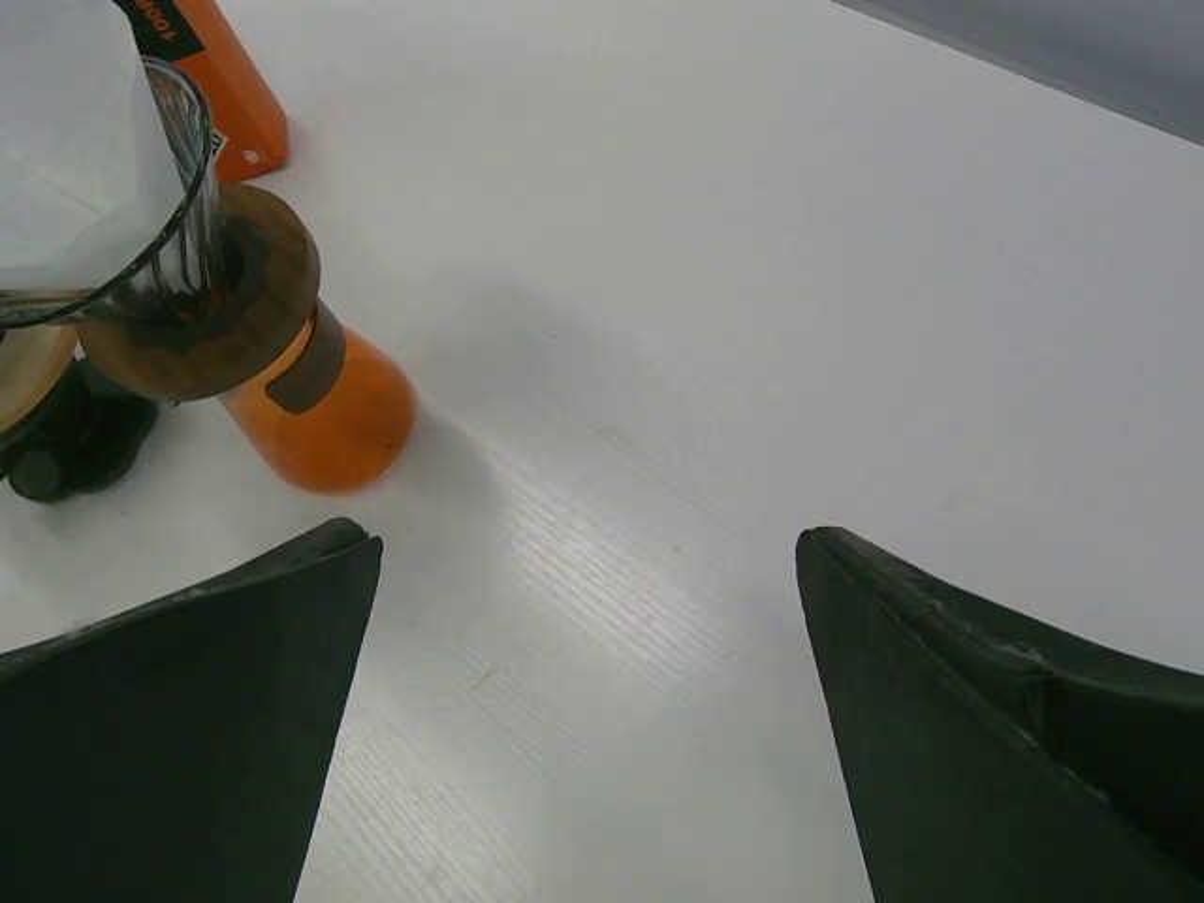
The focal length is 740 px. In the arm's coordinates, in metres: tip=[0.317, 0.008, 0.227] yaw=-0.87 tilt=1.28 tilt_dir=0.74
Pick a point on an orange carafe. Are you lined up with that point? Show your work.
Orange carafe: at (332, 446)
Spot straight below the gripper: (647, 669)
Error right in the image ≈ -0.157 m
Error up in the image ≈ 0.107 m
Image right, in the arm's axes = (cos(yaw), sin(yaw)) = (cos(-0.87), sin(-0.87)) = (0.645, -0.764)
Image up, in the arm's axes = (-sin(yaw), cos(yaw)) = (0.764, 0.645)
Move = error right * image right + error up * image up = -0.157 * (0.645, -0.764) + 0.107 * (0.764, 0.645) = (-0.020, 0.189) m
Target = tip + move = (0.317, 0.008) + (-0.020, 0.189) = (0.297, 0.197) m
Length of the move = sqrt((-0.020)^2 + 0.189^2) = 0.190 m
Lined up (within 0.02 m)? 0.190 >= 0.02, so no
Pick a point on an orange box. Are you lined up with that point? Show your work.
Orange box: at (185, 32)
Spot straight below the gripper: (647, 669)
Error right in the image ≈ -0.252 m
Error up in the image ≈ 0.342 m
Image right, in the arm's axes = (cos(yaw), sin(yaw)) = (cos(-0.87), sin(-0.87)) = (0.645, -0.764)
Image up, in the arm's axes = (-sin(yaw), cos(yaw)) = (0.764, 0.645)
Move = error right * image right + error up * image up = -0.252 * (0.645, -0.764) + 0.342 * (0.764, 0.645) = (0.099, 0.413) m
Target = tip + move = (0.317, 0.008) + (0.099, 0.413) = (0.416, 0.421) m
Length of the move = sqrt(0.099^2 + 0.413^2) = 0.425 m
Lined up (within 0.02 m)? 0.425 >= 0.02, so no
